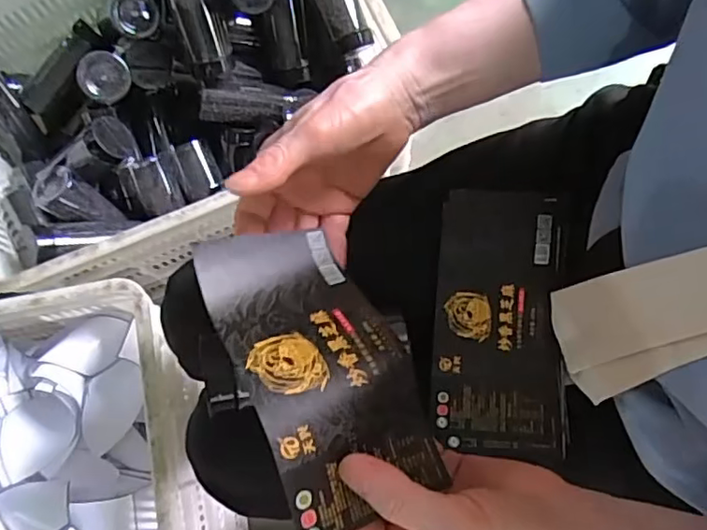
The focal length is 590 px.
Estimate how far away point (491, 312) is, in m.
0.441
